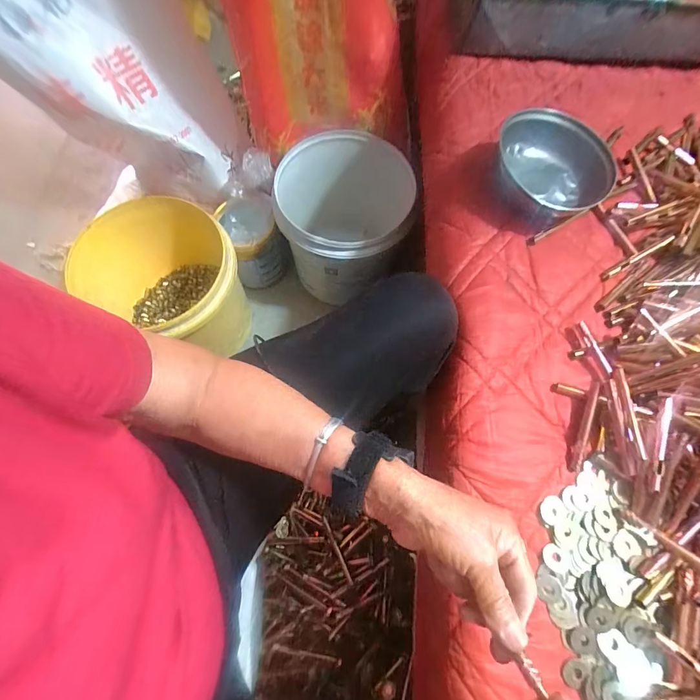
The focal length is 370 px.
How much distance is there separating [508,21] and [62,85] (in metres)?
0.739

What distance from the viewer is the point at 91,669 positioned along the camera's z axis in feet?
0.664

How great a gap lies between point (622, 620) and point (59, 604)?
41.1 centimetres

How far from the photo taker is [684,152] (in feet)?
1.608

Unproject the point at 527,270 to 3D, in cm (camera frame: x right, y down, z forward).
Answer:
(20.5, -9.1, 42.8)

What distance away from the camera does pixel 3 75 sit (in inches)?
26.14

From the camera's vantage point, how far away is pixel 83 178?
1.236m

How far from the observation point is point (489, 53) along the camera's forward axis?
524 mm

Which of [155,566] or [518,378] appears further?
[518,378]

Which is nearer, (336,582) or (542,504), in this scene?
(542,504)

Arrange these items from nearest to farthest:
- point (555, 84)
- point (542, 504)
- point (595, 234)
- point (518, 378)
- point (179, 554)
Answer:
point (179, 554) → point (542, 504) → point (518, 378) → point (595, 234) → point (555, 84)

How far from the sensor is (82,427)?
0.224 m

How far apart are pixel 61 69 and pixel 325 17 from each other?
483mm

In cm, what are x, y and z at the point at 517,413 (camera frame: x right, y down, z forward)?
(17.0, 6.5, 37.6)

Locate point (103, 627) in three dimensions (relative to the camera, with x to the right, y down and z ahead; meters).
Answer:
(-0.143, 0.161, 0.216)

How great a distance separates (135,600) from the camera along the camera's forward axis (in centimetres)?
24.2

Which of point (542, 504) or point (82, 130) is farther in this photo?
point (82, 130)

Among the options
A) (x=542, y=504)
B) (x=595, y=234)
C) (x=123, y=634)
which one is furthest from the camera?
(x=595, y=234)

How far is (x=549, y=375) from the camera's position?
394mm

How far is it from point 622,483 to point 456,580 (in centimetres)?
20.5

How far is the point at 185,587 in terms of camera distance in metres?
0.293

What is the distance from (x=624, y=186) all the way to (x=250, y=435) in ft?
1.779

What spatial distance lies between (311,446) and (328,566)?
363mm
